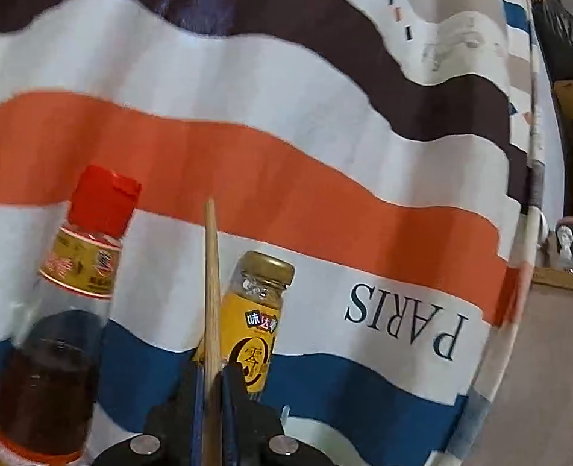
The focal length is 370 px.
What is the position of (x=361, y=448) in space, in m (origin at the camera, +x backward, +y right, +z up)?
(-0.256, 0.068, -0.166)

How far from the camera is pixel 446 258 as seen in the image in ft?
0.86

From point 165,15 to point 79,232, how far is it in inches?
5.89

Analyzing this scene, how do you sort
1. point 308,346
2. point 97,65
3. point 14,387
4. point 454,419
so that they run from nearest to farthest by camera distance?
point 14,387 < point 97,65 < point 308,346 < point 454,419

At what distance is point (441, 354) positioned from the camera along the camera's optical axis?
0.24 metres

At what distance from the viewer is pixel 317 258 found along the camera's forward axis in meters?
0.27

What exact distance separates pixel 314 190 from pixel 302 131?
42mm

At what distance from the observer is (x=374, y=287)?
1.039 feet

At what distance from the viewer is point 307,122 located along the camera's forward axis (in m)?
0.23

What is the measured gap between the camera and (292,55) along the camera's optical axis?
22.0 centimetres

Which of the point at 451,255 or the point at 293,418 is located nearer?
the point at 451,255

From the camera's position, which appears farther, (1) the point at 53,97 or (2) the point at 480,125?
(2) the point at 480,125

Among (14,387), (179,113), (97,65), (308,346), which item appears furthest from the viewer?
(308,346)

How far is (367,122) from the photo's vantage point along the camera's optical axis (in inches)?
10.95

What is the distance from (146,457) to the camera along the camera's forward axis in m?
0.07

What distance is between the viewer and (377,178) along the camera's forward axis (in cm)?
30.6

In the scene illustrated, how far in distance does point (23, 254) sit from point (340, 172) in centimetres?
21.3

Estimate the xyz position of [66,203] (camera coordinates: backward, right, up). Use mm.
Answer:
(-171, -115, 18)

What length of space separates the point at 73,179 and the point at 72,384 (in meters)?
0.11

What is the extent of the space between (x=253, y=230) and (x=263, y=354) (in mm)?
75

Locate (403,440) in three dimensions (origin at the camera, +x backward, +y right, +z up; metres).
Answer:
(-0.237, 0.096, -0.149)

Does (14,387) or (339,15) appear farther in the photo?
(339,15)

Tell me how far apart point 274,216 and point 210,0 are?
0.16 m
